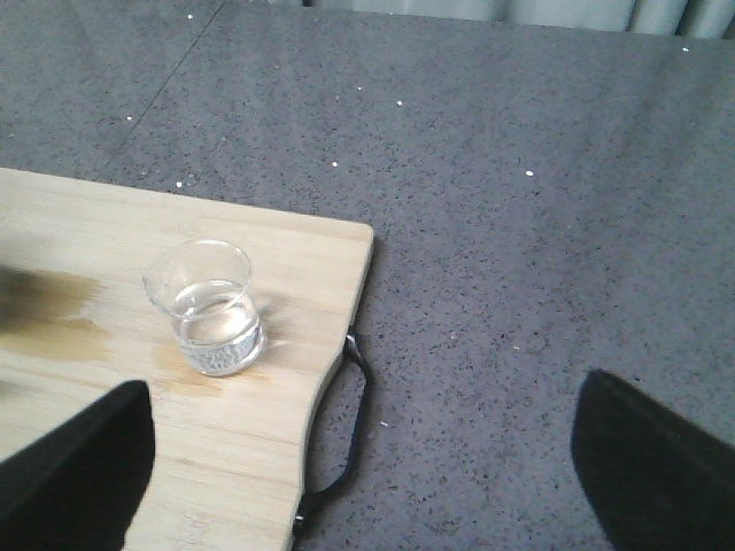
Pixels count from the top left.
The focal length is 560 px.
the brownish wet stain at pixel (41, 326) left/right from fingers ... Left 18.7 centimetres
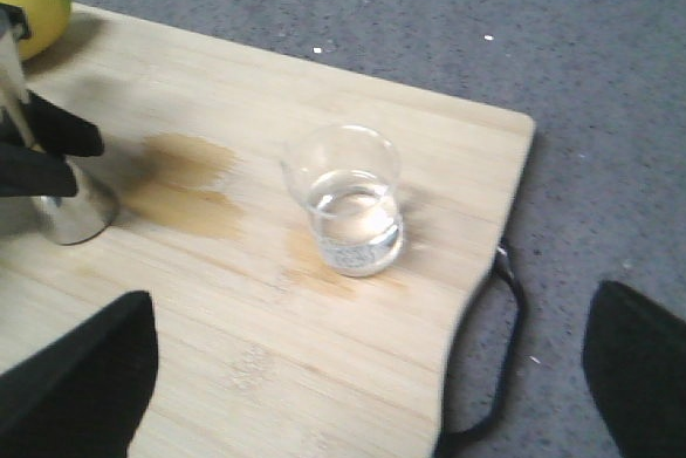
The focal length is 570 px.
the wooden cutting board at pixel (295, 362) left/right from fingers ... Left 3.6 centimetres
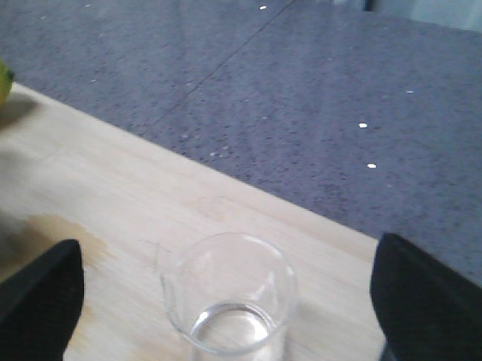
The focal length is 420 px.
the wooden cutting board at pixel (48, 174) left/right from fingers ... Left 12.6 centimetres
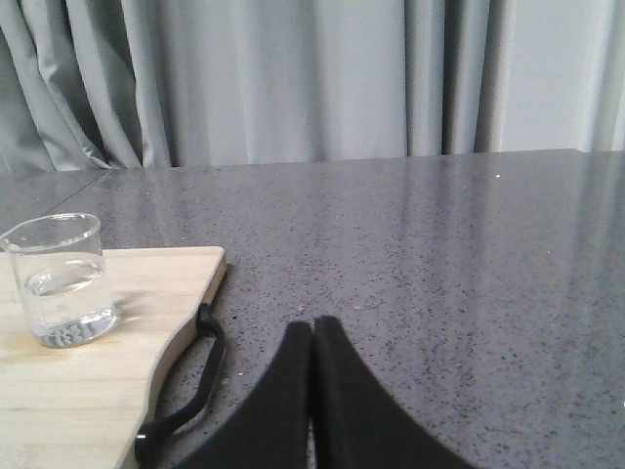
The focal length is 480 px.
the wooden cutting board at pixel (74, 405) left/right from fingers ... Left 10.9 centimetres
